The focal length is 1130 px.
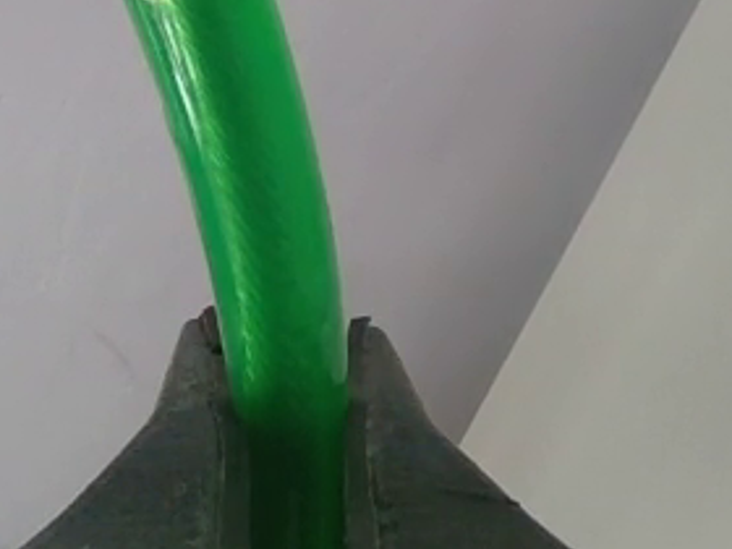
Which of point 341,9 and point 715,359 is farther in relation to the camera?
point 341,9

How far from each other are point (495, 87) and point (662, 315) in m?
0.21

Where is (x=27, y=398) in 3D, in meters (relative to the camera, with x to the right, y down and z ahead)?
(-0.214, 0.078, 0.705)

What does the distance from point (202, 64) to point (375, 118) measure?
2.106 feet

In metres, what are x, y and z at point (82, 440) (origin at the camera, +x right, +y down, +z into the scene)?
(-0.184, 0.106, 0.726)

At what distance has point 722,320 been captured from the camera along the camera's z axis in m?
0.59

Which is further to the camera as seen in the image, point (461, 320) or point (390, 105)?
point (461, 320)

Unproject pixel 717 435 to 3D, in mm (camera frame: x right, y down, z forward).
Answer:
(171, 78, 564)

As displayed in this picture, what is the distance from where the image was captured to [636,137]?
71.8cm

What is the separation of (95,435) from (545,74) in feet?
1.25

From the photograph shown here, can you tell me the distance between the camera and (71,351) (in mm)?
706

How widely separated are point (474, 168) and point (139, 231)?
229 mm

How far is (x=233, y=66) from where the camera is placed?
0.10 meters

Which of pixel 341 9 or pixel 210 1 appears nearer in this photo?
pixel 210 1

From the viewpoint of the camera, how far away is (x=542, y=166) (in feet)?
2.57

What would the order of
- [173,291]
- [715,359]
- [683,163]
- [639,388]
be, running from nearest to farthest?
[715,359]
[639,388]
[683,163]
[173,291]

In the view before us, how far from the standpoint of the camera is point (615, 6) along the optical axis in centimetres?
77.0

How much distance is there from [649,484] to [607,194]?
8.07 inches

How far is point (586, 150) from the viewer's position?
79.2cm

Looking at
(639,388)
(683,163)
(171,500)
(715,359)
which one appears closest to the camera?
(171,500)

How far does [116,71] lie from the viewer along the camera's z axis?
2.187 ft

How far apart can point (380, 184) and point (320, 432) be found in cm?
64.6

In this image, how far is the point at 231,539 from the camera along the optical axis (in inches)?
3.28
